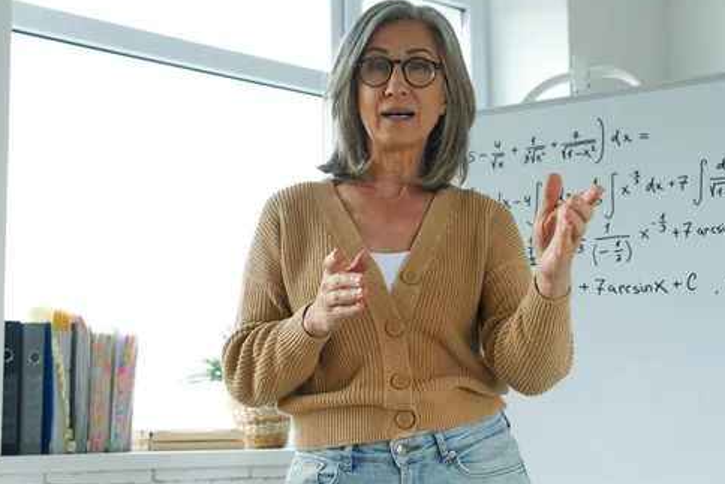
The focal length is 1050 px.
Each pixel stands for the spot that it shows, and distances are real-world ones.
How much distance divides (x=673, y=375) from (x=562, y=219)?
4.13ft

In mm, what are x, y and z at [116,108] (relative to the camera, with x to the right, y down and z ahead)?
(-673, -364, 2872)

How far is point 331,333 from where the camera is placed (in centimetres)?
140

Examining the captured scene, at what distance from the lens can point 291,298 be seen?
1490 mm

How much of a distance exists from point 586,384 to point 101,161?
140 cm

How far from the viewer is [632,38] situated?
3.58 metres

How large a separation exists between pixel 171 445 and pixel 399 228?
132cm

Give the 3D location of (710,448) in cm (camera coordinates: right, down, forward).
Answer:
(78, 46, 232)

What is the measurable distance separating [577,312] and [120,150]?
1.30m

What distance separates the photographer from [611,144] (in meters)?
2.56

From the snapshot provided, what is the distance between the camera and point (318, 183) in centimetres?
158

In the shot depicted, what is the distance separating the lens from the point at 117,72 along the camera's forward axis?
2883 millimetres

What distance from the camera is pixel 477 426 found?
1.40 metres

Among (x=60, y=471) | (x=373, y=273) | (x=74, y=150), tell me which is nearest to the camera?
(x=373, y=273)

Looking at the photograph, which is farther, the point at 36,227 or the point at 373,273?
the point at 36,227

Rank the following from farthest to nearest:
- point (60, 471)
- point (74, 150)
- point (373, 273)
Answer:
point (74, 150), point (60, 471), point (373, 273)

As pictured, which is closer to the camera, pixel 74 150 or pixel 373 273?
pixel 373 273

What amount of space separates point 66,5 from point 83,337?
934 millimetres

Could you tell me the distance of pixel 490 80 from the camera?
12.2 feet

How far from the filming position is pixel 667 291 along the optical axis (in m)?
2.45

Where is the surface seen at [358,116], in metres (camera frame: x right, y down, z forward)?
(-0.01, -0.19, 1.62)

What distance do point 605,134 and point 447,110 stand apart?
1.07 meters

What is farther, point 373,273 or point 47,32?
point 47,32
